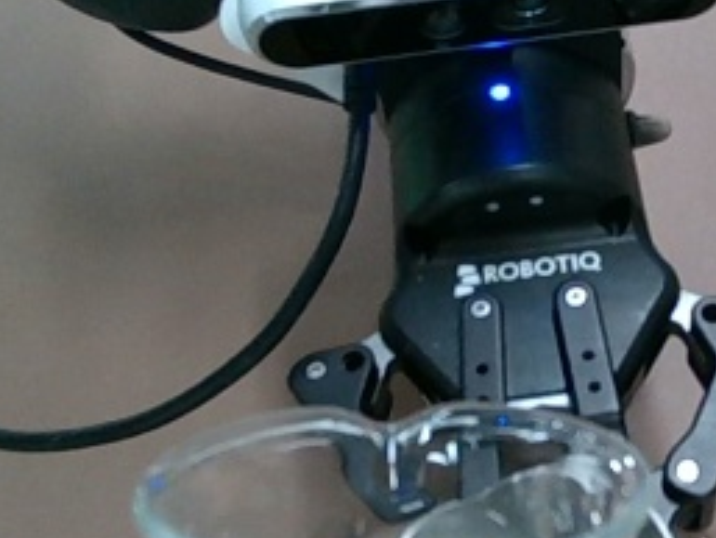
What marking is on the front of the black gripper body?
White ROBOTIQ lettering with a logo
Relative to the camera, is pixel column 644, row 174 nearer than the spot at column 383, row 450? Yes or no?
no
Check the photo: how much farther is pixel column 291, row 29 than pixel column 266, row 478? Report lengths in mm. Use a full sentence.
From the camera, pixel column 291, row 29 is more distant than pixel column 266, row 478 by 63 millimetres.
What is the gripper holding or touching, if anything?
A clear glass container is right by the gripper's fingers, but it's hard to tell whether they are touching it.
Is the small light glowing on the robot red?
No, the light is blue.
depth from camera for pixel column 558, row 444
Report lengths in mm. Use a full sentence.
Pixel column 558, row 444 sits 185 millimetres from the camera.
